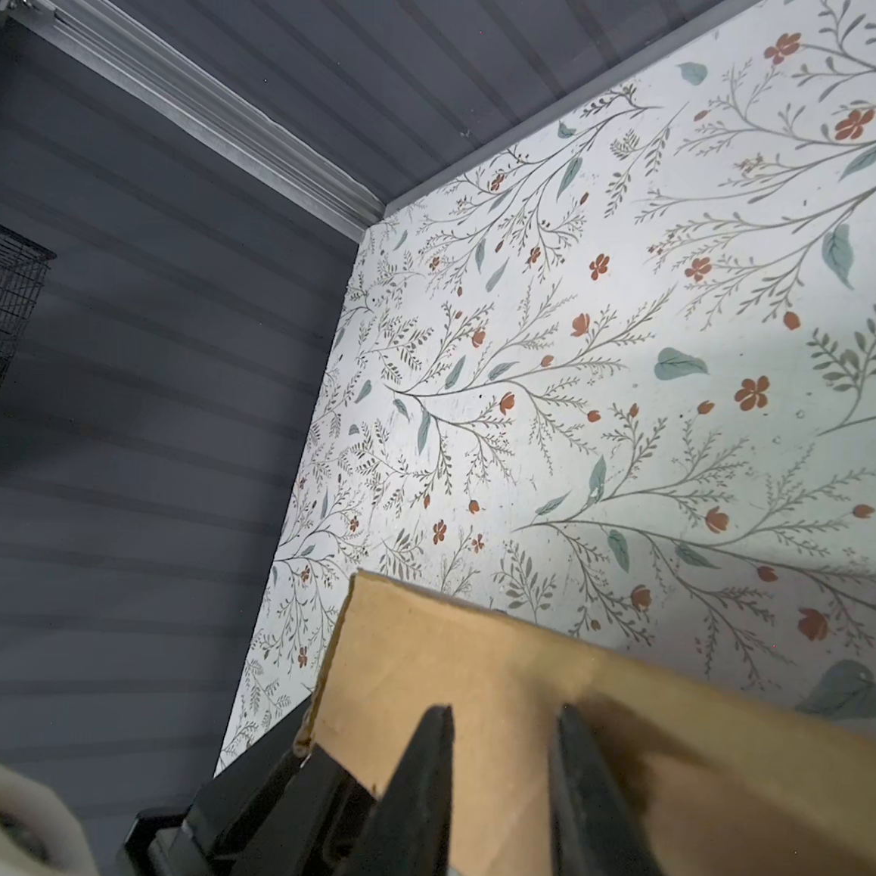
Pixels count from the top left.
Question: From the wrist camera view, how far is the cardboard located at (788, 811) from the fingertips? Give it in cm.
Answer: 4.7 centimeters

